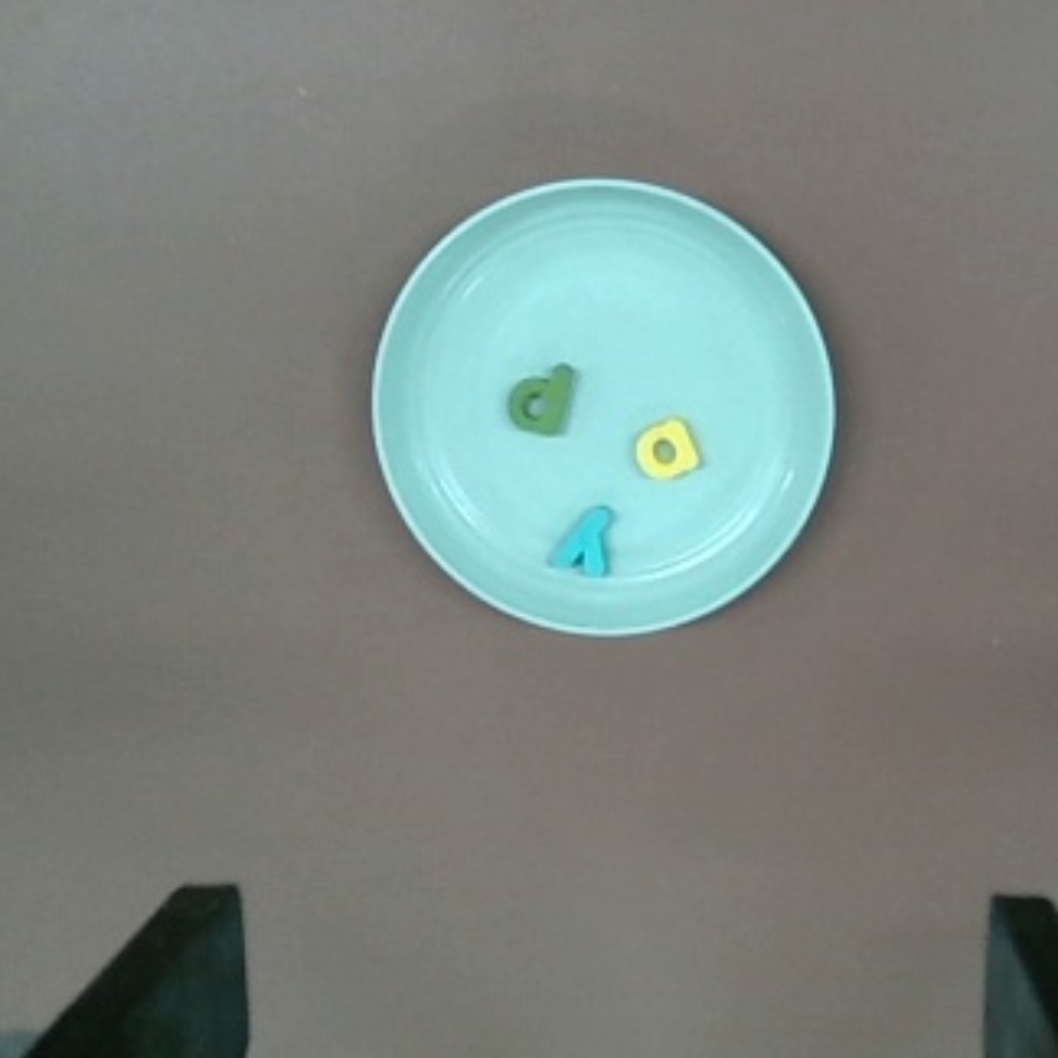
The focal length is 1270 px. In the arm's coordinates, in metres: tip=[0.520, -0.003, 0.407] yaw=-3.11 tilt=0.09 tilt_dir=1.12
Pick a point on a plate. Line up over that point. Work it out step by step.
Plate: at (618, 279)
Going straight down, the gripper lands at: (713, 422)
Error right in the picture ~ -0.041 m
Error up in the picture ~ 0.063 m
Picture right, in the arm's axes = (cos(yaw), sin(yaw)) = (cos(-3.11), sin(-3.11)) = (-1.000, -0.032)
Picture up, in the arm's axes = (-sin(yaw), cos(yaw)) = (0.032, -1.000)
Move = error right * picture right + error up * picture up = -0.041 * (-1.000, -0.032) + 0.063 * (0.032, -1.000) = (0.043, -0.062) m
Goal = tip + move = (0.520, -0.003) + (0.043, -0.062) = (0.563, -0.065) m
Length of the move = sqrt(0.043**2 + (-0.062)**2) = 0.075 m
Lined up before moving (within 0.02 m)? 0.075 >= 0.02, so no
